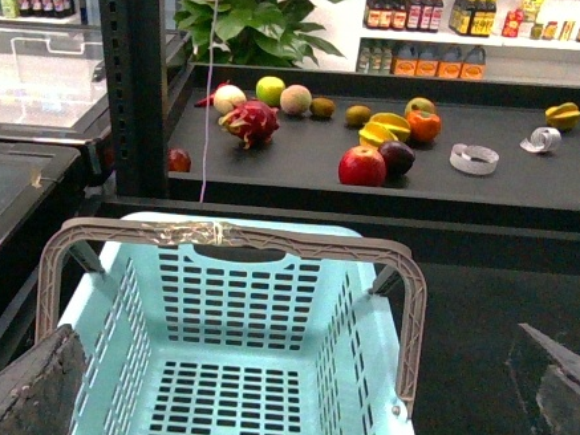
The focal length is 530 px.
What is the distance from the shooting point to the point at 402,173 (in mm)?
1246

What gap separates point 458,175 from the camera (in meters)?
1.283

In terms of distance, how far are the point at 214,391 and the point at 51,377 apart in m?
0.596

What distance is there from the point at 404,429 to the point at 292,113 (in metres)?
1.212

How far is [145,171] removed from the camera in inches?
35.53

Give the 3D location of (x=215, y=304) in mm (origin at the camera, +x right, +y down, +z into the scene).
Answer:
(-92, 106, 666)

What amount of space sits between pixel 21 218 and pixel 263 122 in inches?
27.79

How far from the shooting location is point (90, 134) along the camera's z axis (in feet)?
3.044

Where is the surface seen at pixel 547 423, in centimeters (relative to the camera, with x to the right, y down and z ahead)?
(4.3, 3.4, 9.2)

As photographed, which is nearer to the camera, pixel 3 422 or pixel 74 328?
pixel 3 422

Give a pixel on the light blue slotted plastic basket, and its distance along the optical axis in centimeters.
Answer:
(239, 300), 66.3 centimeters

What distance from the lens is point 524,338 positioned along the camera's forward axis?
0.099m

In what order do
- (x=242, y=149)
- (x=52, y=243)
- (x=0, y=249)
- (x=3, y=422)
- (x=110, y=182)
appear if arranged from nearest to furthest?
(x=3, y=422) → (x=52, y=243) → (x=0, y=249) → (x=110, y=182) → (x=242, y=149)

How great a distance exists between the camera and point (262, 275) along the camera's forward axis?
652 millimetres

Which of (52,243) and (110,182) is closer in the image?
(52,243)

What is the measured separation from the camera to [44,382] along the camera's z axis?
0.267 feet

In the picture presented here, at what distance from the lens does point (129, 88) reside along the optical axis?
0.818 meters
